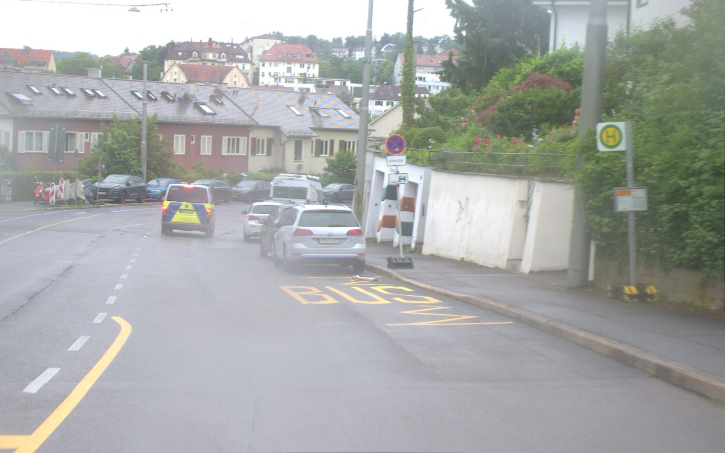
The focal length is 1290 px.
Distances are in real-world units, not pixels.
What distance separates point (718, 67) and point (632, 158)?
10.2ft

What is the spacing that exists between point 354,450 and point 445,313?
9.98 meters

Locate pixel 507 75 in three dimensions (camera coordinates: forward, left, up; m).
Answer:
(57.09, -6.49, 6.41)

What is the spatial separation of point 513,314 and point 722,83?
4.09 meters

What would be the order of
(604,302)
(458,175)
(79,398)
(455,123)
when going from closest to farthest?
(79,398) < (604,302) < (458,175) < (455,123)

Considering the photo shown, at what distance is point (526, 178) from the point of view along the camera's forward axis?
26.9 meters

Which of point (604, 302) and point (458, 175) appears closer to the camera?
point (604, 302)

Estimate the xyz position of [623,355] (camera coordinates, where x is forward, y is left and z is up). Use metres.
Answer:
(12.63, -2.57, -1.30)

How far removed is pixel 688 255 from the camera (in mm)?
17487

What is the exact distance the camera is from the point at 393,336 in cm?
1524

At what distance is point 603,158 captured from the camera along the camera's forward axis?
67.7 feet

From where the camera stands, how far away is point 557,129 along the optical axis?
31854 mm

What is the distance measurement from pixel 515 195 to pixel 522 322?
37.6 feet

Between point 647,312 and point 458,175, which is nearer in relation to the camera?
point 647,312

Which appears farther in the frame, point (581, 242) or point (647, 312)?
point (581, 242)

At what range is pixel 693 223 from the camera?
56.8ft

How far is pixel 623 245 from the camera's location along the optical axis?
20.3m

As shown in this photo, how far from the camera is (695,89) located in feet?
57.7

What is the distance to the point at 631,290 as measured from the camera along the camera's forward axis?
18.2 m

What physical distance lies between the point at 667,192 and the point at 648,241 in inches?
44.5

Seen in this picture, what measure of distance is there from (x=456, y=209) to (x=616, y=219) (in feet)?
41.9

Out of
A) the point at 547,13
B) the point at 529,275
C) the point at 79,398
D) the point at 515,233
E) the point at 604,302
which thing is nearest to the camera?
the point at 79,398

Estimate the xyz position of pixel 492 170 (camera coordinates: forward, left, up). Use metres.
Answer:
(31.29, -3.21, 1.23)
